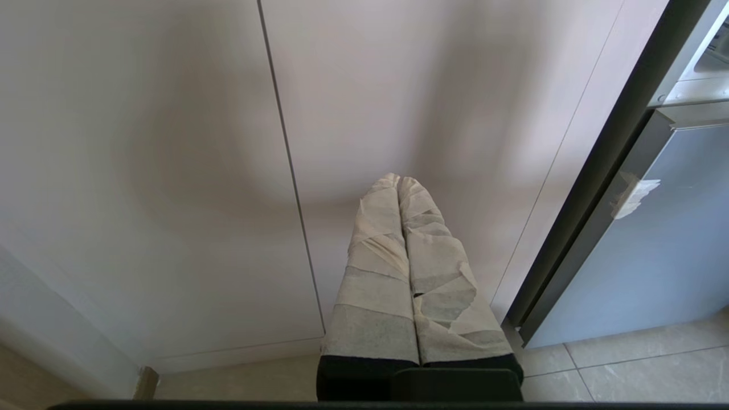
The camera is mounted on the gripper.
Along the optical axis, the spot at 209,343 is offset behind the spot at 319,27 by 528 mm.
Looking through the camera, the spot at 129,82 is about 452 mm away.
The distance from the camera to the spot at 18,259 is 627 mm.
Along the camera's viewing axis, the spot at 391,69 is 498 mm out.
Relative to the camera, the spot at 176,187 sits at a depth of 580 mm.
